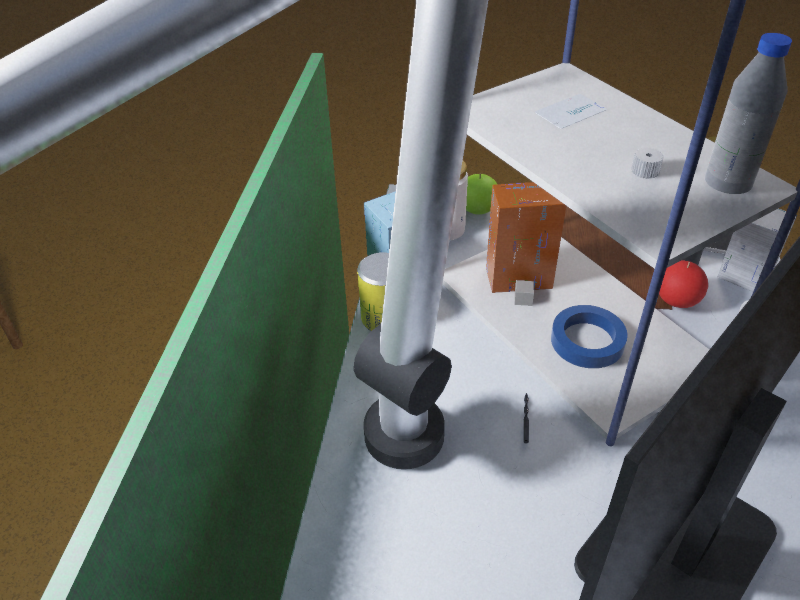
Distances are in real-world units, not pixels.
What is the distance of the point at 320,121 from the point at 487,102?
0.39m

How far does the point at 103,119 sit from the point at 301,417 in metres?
2.19

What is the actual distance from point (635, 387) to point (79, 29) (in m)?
0.85

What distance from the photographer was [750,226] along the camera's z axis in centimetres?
117.2

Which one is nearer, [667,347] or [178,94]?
[667,347]

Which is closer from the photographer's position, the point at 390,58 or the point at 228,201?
the point at 228,201

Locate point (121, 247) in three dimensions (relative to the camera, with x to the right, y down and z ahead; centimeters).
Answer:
(-91.1, -17.2, 247.5)

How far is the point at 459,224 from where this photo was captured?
1.32 metres

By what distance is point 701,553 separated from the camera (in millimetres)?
840

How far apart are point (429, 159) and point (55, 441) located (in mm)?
1561

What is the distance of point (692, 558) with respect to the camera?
0.86 meters

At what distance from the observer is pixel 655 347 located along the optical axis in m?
1.13

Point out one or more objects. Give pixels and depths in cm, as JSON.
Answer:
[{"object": "box", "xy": [751, 250], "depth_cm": 119.4}]

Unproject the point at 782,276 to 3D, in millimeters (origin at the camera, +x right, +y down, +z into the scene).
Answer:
(247, -15, 488)

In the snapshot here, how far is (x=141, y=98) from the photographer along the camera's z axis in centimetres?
319.6

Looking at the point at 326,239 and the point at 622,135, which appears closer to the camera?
the point at 622,135

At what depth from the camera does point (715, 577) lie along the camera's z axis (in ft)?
2.87

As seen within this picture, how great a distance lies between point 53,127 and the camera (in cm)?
52.3
